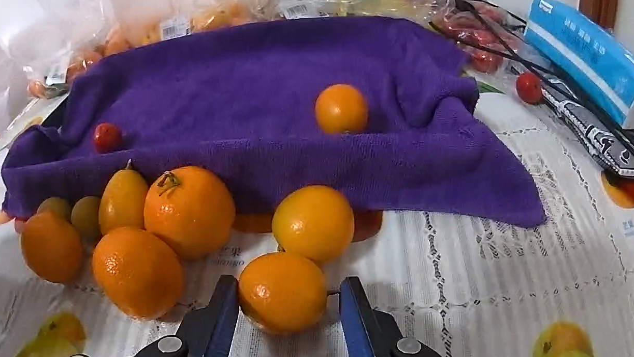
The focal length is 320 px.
[request] Suppose the red fruit at (529, 85) gets flicked horizontally so it crosses the whole picture before leaving. Does it go left or right?
[reply] left
[request] If the frame were rotated by two half-turns, where would the red fruit at (529, 85) sit relative to the little orange at (282, 289), right or left?
[reply] right
[request] Lowering the maximum range of a depth filter until one of the red fruit at (529, 85) or the little orange at (282, 289) is dropped, which goes first?
[reply] the red fruit
